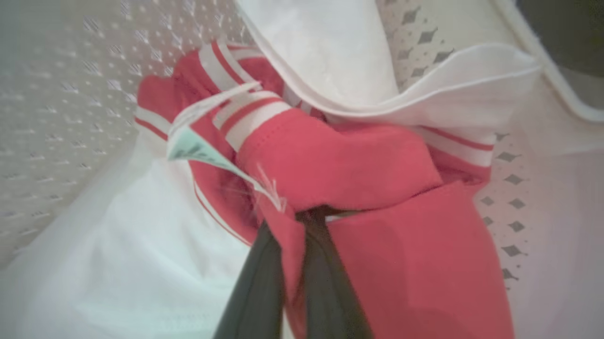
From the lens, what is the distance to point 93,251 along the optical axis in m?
0.133

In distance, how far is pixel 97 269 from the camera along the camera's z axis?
13.5 cm

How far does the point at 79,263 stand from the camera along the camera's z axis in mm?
130

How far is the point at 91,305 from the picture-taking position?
134 millimetres

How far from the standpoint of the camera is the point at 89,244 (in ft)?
0.432

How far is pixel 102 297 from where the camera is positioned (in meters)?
0.135

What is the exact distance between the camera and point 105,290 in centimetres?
13.5
